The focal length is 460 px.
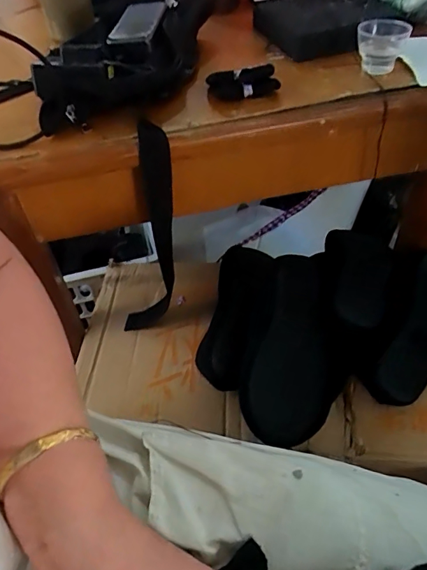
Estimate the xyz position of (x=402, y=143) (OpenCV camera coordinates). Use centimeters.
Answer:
(22.1, -16.5, 53.6)

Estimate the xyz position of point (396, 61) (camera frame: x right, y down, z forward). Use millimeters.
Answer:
(213, -259, 532)

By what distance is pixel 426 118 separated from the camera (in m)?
0.51

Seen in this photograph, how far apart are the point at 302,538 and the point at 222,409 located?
275 mm

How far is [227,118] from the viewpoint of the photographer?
0.47 m

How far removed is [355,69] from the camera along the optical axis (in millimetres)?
518

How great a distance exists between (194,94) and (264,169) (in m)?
0.12

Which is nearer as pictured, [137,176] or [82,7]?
[137,176]

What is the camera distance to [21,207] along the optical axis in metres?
0.49

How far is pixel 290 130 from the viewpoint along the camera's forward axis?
482 mm

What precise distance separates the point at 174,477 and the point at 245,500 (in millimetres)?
56

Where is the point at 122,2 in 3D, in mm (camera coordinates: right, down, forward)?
(-135, -420, 683)

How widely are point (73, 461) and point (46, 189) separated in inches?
12.41

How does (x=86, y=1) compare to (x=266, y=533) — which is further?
(x=86, y=1)

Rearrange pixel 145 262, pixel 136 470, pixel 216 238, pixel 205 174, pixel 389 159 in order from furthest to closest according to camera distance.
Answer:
1. pixel 216 238
2. pixel 145 262
3. pixel 389 159
4. pixel 205 174
5. pixel 136 470

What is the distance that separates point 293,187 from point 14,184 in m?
0.32

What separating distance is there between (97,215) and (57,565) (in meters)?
0.37

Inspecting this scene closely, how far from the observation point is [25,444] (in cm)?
25.1

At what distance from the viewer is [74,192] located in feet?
1.60

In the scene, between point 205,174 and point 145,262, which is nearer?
point 205,174

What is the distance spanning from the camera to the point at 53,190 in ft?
1.56

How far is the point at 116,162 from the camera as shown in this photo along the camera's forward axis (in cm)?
46.3

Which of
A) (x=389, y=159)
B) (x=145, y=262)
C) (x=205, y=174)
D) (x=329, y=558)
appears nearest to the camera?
(x=329, y=558)
